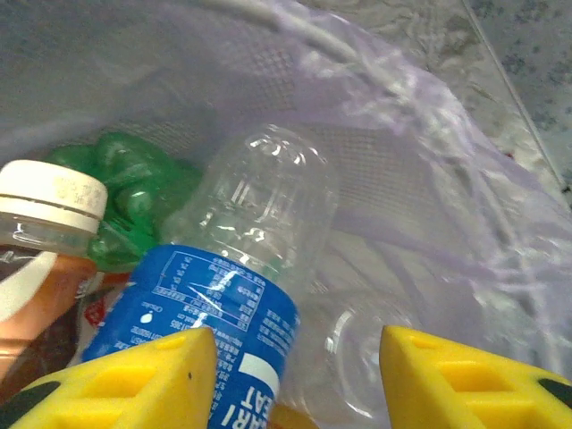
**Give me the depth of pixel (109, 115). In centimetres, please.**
Roughly 12.9 cm from the viewpoint.

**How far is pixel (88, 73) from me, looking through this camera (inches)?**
It's about 4.4 in away.

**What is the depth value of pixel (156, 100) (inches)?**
The depth is 5.1 in.

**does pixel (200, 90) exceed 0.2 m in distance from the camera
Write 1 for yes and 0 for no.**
0

